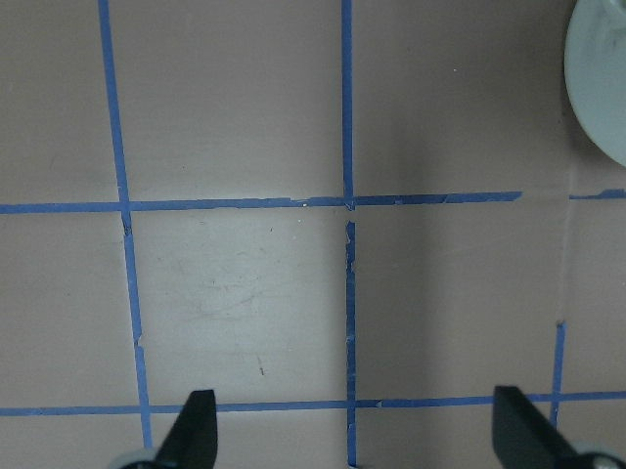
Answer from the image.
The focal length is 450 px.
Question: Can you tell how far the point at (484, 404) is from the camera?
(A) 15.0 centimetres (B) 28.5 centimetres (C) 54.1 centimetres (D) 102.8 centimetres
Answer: C

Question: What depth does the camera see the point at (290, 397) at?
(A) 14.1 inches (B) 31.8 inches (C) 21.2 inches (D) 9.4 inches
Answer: C

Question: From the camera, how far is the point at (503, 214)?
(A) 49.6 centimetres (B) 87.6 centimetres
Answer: A

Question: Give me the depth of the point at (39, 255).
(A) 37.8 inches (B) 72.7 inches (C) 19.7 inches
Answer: C

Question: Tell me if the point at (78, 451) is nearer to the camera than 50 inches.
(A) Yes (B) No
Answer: A

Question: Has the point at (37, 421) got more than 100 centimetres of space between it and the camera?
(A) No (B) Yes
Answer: A

